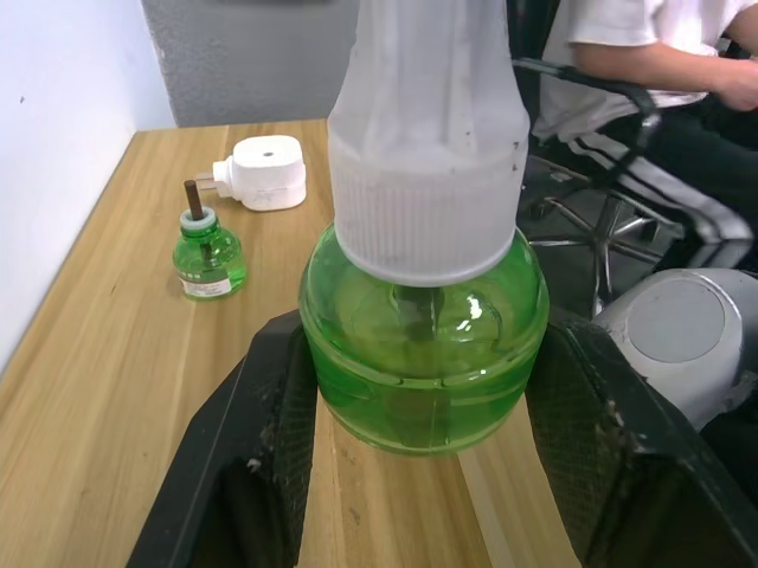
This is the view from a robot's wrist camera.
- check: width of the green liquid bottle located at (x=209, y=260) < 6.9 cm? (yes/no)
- yes
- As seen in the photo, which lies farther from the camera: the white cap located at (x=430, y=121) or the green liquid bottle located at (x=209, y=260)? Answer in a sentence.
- Between the white cap located at (x=430, y=121) and the green liquid bottle located at (x=209, y=260), the one lying at greater depth is the green liquid bottle.
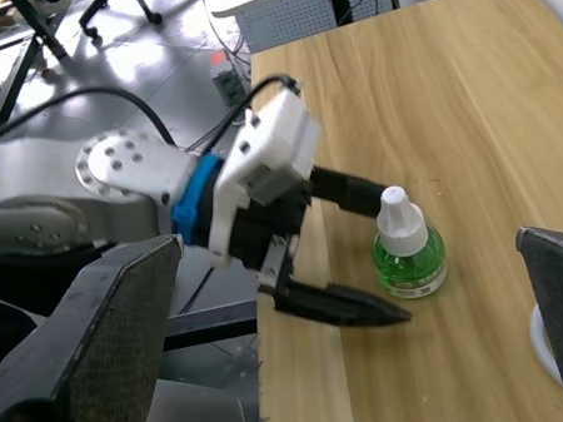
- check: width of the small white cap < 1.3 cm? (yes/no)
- no
